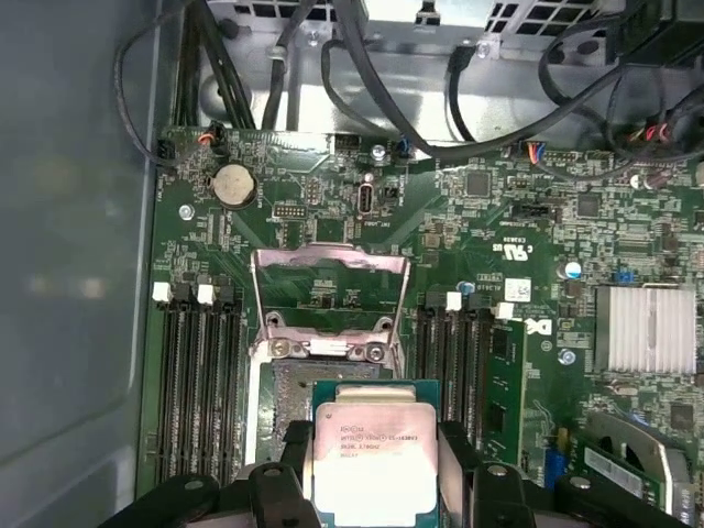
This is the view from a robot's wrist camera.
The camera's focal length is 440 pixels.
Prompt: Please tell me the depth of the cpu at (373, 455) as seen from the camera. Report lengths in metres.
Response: Looks like 0.154 metres.

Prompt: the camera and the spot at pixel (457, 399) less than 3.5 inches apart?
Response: No.

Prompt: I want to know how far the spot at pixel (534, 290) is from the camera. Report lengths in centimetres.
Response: The camera is 22.1 centimetres from the spot at pixel (534, 290).

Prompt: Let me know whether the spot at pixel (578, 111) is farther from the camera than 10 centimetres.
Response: Yes.

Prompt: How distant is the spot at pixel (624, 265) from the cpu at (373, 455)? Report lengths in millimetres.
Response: approx 164 millimetres

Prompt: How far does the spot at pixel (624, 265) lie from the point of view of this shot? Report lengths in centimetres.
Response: Estimated at 22.2 centimetres.

